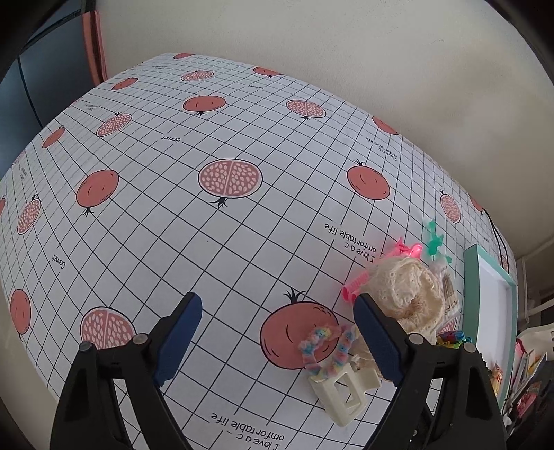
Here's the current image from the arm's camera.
The camera is separated from the spot at column 343, row 62 by 34.3 cm.
The distance from the camera to the spot at column 429, row 325 is 11.9 cm.
From the viewpoint of this photo, the spot at column 142, row 242 is 17.9 cm away.
From the viewpoint of this photo, the spot at column 401, row 238 is 23.5 cm away.
The distance separating the spot at column 250, row 379 and the spot at column 343, row 62 is roughly 58.0 cm.
The spot at column 250, row 379 sits 14.7 cm from the camera.
